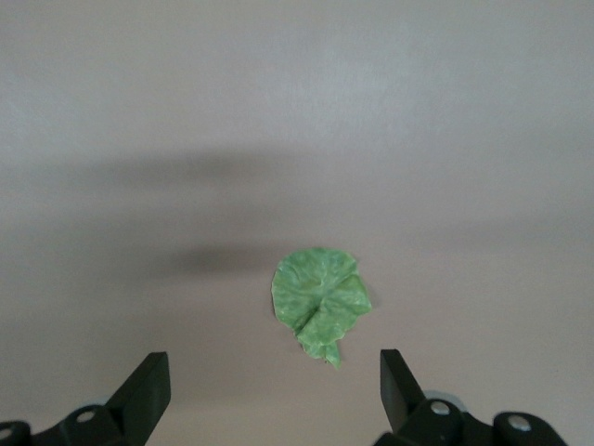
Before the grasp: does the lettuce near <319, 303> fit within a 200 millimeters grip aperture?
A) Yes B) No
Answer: A
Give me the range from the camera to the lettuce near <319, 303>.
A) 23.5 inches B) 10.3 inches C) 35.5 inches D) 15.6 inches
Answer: D
